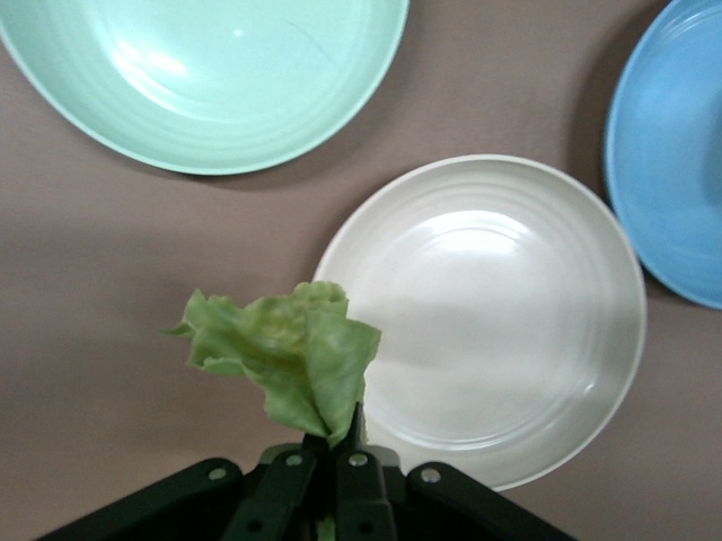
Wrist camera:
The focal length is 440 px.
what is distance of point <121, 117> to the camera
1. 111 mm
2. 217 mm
2.
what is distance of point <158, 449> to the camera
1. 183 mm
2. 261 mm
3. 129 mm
2.
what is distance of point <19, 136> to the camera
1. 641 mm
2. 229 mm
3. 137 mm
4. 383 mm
2.
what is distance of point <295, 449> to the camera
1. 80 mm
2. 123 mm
2.
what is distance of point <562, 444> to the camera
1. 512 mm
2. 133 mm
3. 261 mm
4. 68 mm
3.
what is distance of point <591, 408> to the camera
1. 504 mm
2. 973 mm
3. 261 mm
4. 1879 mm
3.
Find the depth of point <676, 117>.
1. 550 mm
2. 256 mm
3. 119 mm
2.
